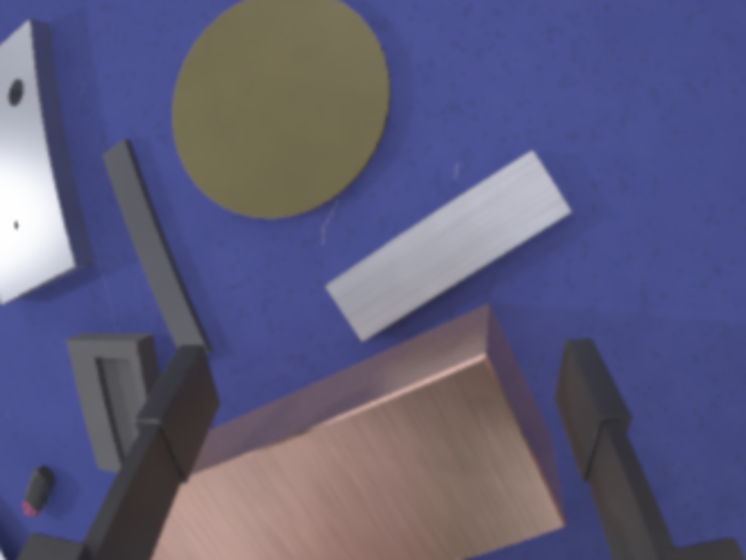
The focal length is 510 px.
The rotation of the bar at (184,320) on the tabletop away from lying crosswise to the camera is 67 deg.
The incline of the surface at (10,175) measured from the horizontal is 0 deg.
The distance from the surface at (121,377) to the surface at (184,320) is 5.1 cm.
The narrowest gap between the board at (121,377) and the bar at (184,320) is 1.4 cm.
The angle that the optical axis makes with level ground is 73 deg.
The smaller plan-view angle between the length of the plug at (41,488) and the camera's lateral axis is 48 deg.
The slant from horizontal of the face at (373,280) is 0 deg.
